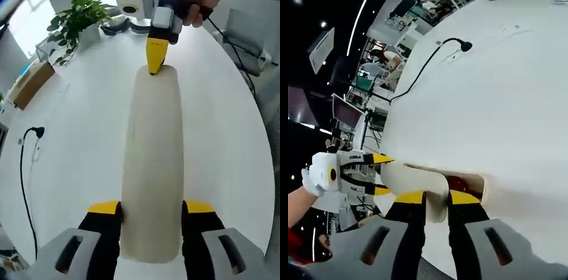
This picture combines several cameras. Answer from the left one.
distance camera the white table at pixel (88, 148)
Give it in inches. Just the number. 9.7
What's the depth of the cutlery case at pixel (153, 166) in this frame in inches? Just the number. 4.0
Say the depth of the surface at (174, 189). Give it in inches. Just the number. 3.7
